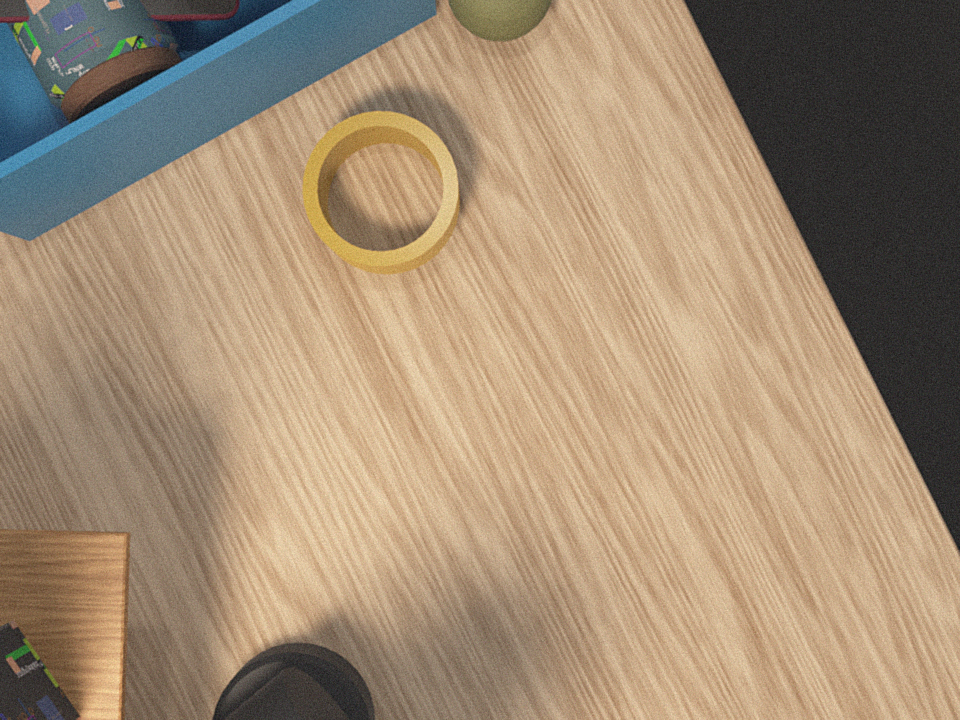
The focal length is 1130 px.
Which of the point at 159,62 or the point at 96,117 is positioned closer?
the point at 96,117

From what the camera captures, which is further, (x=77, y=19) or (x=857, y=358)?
(x=857, y=358)

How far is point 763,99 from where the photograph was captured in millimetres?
1443

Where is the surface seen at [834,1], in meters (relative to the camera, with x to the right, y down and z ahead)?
(0.455, -0.460, 1.446)

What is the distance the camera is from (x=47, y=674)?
0.534 meters

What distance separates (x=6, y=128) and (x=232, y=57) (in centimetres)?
20.0

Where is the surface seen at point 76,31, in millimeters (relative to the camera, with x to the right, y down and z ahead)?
(-229, -187, 640)

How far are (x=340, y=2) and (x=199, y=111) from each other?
0.111 m

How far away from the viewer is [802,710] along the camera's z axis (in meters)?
0.716

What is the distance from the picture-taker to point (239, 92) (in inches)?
26.46

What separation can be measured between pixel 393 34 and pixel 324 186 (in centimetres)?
10.9

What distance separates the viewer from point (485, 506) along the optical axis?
0.719 m

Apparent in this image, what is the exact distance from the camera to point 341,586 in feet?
2.355

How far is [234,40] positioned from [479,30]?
0.516ft

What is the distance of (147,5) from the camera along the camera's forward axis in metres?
0.663

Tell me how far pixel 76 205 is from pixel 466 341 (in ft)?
0.851

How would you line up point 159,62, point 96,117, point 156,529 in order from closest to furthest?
point 96,117
point 159,62
point 156,529

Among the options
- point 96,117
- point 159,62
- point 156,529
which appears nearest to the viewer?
point 96,117

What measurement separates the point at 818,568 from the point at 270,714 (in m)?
0.353

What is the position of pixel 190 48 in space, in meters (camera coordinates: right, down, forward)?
(-0.186, -0.200, 0.724)

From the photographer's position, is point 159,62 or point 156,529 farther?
point 156,529

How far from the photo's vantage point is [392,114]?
0.678 m

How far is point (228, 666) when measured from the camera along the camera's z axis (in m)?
0.716
